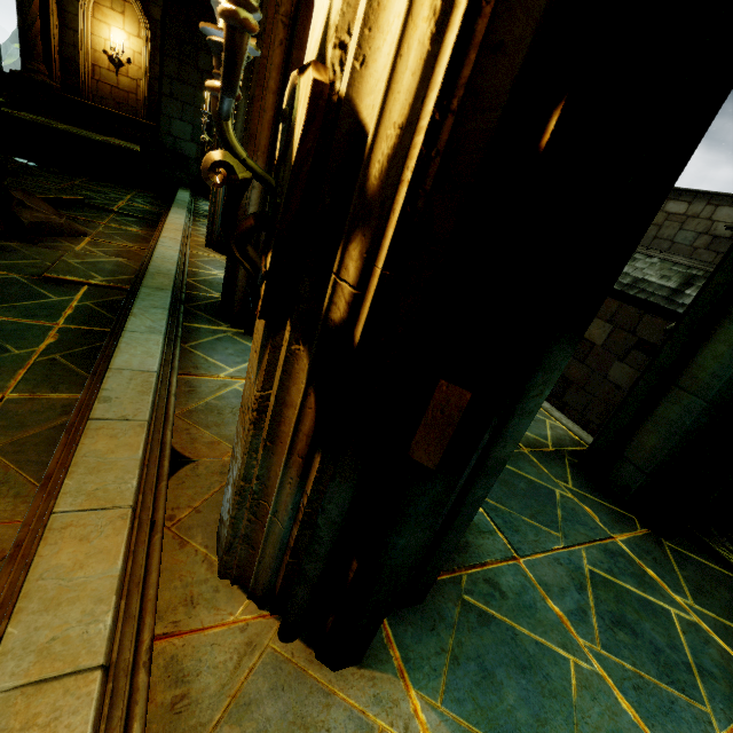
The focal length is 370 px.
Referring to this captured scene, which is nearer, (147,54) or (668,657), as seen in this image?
(668,657)

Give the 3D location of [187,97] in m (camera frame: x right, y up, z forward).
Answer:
(-4.87, 7.29, 9.95)

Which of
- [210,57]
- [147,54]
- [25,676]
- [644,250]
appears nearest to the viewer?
[25,676]

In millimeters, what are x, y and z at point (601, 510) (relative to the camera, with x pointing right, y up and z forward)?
(1913, -1168, 2979)

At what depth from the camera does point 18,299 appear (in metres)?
3.59

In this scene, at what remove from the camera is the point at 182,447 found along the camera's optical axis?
2.23m

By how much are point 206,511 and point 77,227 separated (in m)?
6.16

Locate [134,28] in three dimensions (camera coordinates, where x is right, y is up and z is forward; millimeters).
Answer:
(-8325, 12149, 13156)

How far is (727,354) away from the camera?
2615 millimetres

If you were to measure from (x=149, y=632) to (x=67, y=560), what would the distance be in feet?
1.35

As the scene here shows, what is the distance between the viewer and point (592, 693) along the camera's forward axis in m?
1.67

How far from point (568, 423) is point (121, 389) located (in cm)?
443

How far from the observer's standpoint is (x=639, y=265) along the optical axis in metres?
12.2

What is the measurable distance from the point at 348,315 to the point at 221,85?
56 cm

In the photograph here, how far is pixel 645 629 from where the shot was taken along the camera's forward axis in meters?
2.07

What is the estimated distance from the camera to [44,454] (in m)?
2.19

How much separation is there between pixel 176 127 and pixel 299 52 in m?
9.74

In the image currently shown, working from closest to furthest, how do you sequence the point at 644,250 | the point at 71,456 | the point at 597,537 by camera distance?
the point at 71,456 → the point at 597,537 → the point at 644,250

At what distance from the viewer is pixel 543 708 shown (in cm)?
156

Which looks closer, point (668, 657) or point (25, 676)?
point (25, 676)

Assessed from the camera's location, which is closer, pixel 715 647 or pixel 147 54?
pixel 715 647

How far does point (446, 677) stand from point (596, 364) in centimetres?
1317

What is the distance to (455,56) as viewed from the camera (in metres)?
0.75
